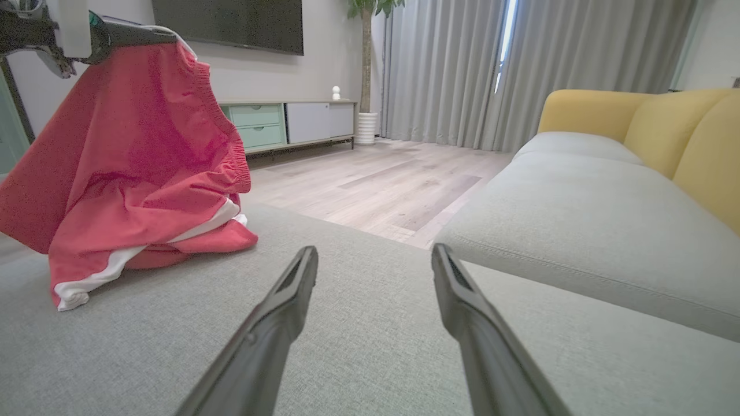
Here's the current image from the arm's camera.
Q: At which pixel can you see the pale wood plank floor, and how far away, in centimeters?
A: [376, 184], 197 cm
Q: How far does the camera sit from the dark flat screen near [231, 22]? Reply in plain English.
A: The estimated depth of the dark flat screen near [231, 22] from the camera is 201 cm.
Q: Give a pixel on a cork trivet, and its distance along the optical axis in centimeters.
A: I'd need a view that shows the cork trivet, and this one doesn't.
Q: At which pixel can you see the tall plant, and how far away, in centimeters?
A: [365, 128], 328 cm
